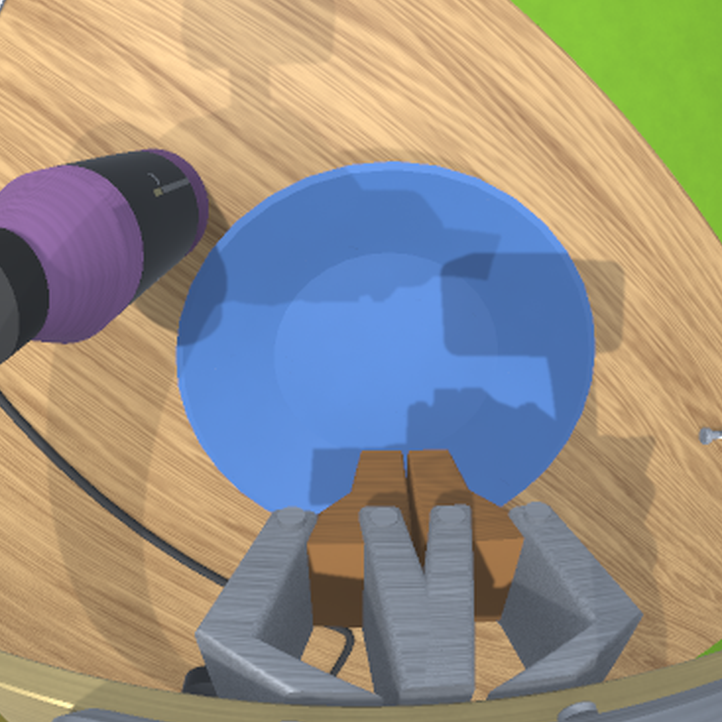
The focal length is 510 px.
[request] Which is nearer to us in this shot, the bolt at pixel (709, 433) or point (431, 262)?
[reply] Point (431, 262).
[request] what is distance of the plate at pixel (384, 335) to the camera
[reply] 216 mm.
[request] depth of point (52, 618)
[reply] 326 mm.
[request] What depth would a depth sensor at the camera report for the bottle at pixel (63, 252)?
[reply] 104 mm.
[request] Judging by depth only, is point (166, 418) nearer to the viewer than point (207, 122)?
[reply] No.
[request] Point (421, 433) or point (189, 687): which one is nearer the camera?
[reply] Point (421, 433).
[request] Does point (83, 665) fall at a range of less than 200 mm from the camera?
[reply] No.
